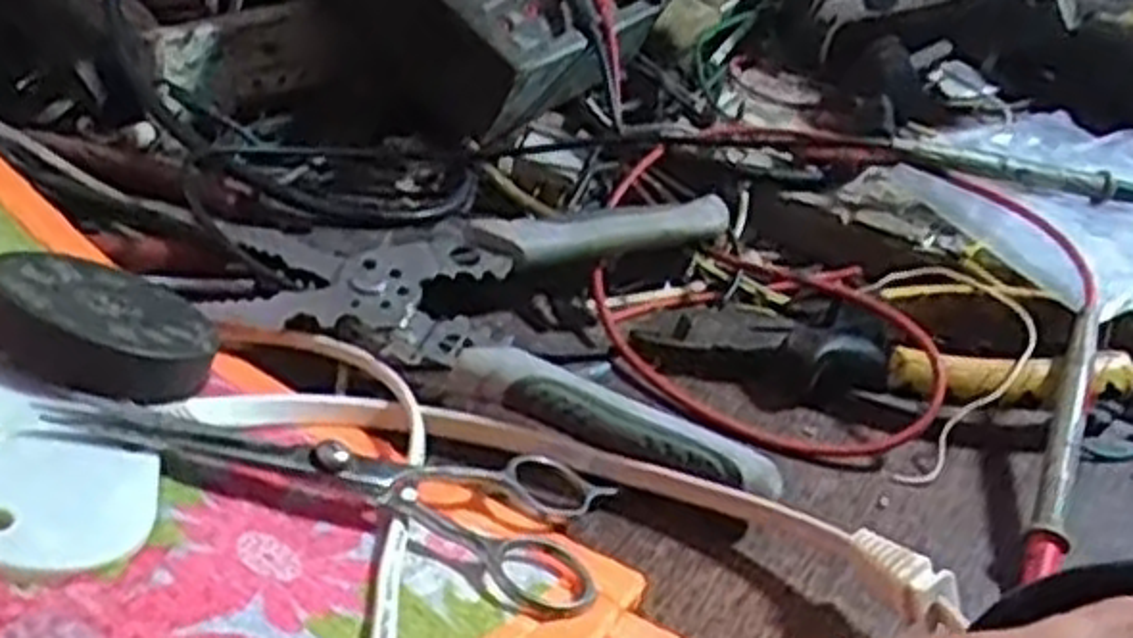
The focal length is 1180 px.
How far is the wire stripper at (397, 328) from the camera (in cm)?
39.3
